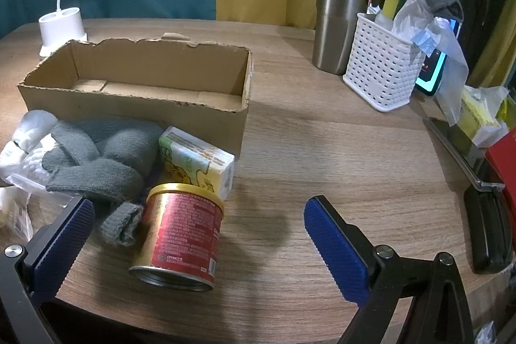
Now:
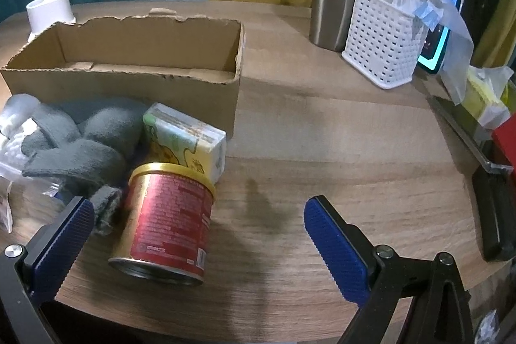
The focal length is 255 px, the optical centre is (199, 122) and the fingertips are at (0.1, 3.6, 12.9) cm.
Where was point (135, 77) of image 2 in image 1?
[153, 102]
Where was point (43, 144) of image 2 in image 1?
[64, 161]
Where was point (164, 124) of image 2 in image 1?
[179, 147]
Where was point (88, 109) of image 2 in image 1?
[106, 129]
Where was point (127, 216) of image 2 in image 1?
[148, 230]
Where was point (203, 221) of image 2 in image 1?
[214, 235]
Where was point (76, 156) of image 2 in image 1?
[98, 174]
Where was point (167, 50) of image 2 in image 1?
[178, 73]
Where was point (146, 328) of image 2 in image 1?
[157, 329]
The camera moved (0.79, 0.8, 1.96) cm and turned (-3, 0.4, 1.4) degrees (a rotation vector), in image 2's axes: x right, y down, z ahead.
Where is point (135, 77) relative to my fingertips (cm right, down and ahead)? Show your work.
In image 1: (153, 102)
Lens distortion: small
Without the rotation = (153, 102) rotated by (3, -0.4, -1.4) degrees = (150, 90)
Disparity in x = 150 - 135 = 15 px
Pixels from centre = 150 - 199 = -49 px
Depth = (focal length * move right - pixels from centre * move ahead) / disparity = (255 * 0.79 - (-49) * 1.96) / 15 = (201.45 - (-96.04)) / 15 = 297.49 / 15 = 19.8 cm
Right of the camera: about -5.1 cm
Down from the camera: about -3.7 cm
From the fingertips = (right, down, depth) - fingertips = (-5.1, -3.7, 19.8) - (0.1, 3.6, 12.9) = (-5.2, -7.3, 6.9) cm
If I closed now, would that point be between the fingertips? no
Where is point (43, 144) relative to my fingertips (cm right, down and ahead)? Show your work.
In image 1: (64, 161)
Lens distortion: too large to triangulate
Depth by eye: about 17.4 cm
Right of the camera: about -12.4 cm
Down from the camera: about 1.7 cm
From the fingertips = (right, down, depth) - fingertips = (-12.4, 1.7, 17.4) - (0.1, 3.6, 12.9) = (-12.5, -1.9, 4.5) cm
If I closed now, would that point be between the fingertips? no
